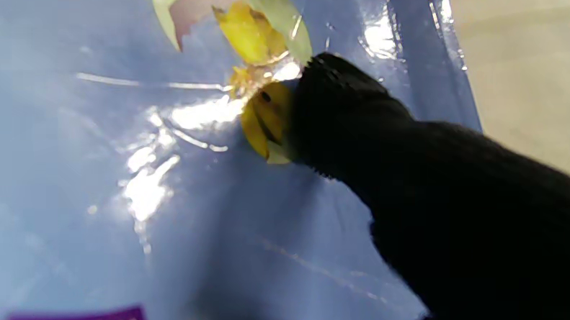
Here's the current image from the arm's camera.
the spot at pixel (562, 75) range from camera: 0.463 m
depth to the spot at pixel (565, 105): 0.459 m
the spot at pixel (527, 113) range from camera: 0.463 m
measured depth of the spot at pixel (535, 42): 0.471 m
